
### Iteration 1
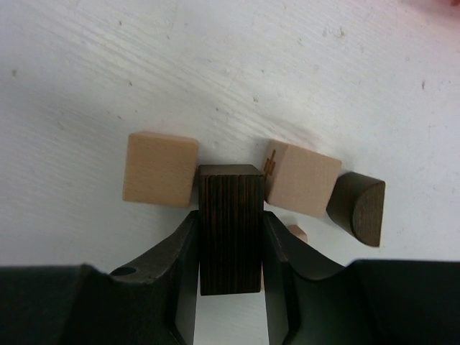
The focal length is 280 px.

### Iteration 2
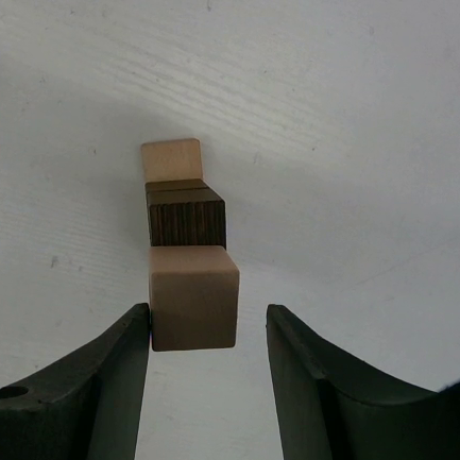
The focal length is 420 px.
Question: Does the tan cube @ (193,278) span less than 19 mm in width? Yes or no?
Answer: No.

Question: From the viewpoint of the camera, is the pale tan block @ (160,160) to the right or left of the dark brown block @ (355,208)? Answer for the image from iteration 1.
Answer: Left.

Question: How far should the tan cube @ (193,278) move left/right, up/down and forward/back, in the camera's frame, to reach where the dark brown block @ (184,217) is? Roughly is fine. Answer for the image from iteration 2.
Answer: Left 5 mm, then up 22 mm, then forward 25 mm.

